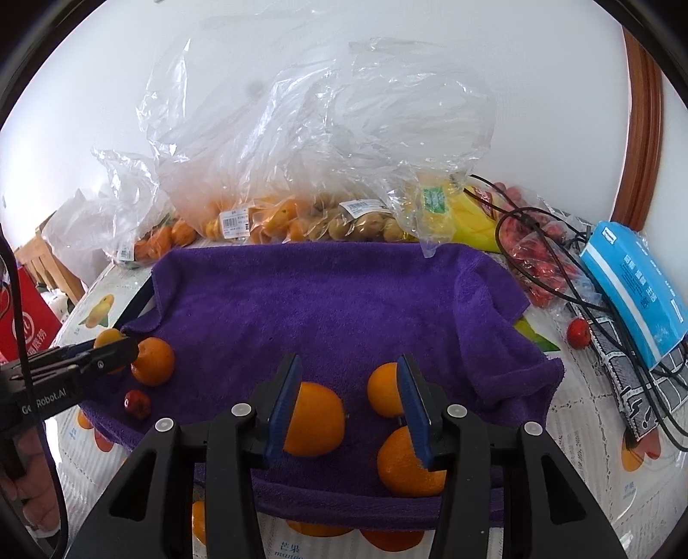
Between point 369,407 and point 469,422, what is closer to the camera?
point 469,422

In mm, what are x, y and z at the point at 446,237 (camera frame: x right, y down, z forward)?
(92, -51, 235)

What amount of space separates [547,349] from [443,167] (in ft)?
0.582

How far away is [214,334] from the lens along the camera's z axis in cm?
21.1

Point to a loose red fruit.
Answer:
(578,333)

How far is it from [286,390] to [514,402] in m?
0.121

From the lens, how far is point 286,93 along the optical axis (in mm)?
164

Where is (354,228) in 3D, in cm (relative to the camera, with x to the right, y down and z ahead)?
(0.6, -6.7, 27.7)

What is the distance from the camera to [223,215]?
31.1 centimetres

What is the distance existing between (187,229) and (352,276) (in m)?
0.269

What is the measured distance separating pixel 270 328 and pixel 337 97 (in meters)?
0.198

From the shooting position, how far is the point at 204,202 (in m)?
0.283

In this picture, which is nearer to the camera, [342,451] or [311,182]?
[342,451]

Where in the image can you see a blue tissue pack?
[632, 284]

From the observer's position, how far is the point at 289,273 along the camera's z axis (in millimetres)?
257

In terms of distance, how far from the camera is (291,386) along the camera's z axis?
9.5cm

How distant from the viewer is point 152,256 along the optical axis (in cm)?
30.7

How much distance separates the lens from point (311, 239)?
292mm

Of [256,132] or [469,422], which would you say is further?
[256,132]
